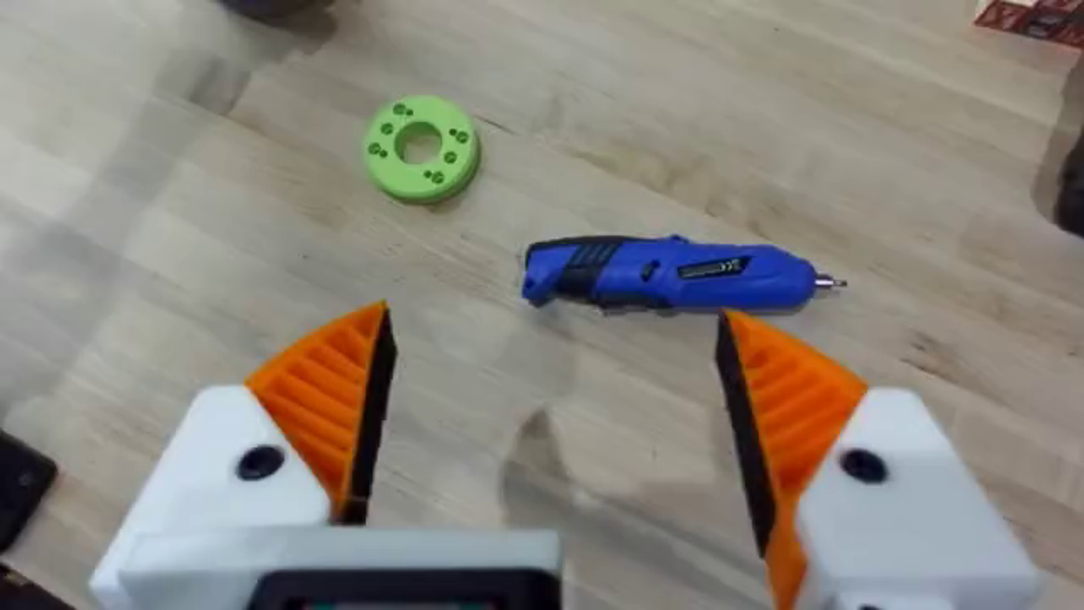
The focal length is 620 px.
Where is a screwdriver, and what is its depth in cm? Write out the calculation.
Position in the image: (669, 275)
Edge pixels: (524, 271), (831, 277)
Size in the image = sqrt((831 - 524)**2 + (277 - 271)**2) = 307 px
Physical size ~ 22.1 cm
Depth = focal length * physical size / size in the image = 620 * 22.1 / 307 = 44.6 cm
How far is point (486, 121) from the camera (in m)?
0.506
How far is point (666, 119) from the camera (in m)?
0.500
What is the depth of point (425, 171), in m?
0.477
